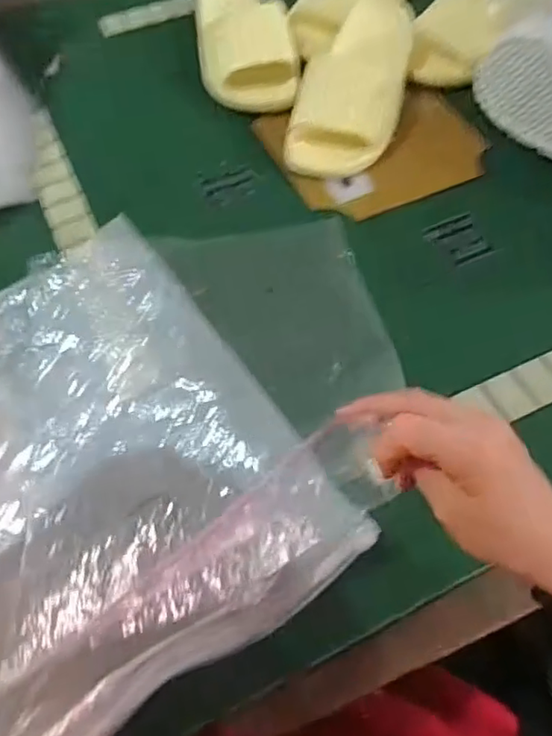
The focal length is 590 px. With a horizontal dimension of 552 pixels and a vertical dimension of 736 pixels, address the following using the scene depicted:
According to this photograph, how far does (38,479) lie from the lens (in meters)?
0.45

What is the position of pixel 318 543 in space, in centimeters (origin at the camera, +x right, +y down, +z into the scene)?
(2.9, 12.0, 40.4)

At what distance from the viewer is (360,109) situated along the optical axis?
599 millimetres

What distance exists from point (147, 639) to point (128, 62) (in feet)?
2.19

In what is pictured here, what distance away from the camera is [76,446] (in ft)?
1.52

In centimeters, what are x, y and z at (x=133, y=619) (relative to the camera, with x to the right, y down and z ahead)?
(-9.2, 16.2, 38.4)

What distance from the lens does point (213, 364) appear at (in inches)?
19.14

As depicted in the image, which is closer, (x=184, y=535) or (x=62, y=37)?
(x=184, y=535)

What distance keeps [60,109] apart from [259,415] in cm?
47.5

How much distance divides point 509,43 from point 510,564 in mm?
559

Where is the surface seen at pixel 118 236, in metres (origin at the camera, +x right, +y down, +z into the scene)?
(-0.149, -0.125, 0.557)

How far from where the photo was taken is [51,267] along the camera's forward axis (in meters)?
0.55

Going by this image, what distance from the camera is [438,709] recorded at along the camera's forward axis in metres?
0.50

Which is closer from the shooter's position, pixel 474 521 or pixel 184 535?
pixel 474 521

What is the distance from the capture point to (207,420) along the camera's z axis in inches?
17.99

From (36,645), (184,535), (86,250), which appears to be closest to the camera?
(36,645)

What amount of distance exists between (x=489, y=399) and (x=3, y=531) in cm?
40.0

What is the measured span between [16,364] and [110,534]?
192mm

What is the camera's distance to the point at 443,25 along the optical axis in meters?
0.69

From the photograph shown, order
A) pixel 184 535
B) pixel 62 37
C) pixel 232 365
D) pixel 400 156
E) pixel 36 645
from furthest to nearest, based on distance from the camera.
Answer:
pixel 62 37 → pixel 400 156 → pixel 232 365 → pixel 184 535 → pixel 36 645

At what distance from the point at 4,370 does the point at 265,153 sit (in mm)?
351

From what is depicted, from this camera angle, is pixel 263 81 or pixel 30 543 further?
pixel 263 81

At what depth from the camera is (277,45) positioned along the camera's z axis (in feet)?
2.20
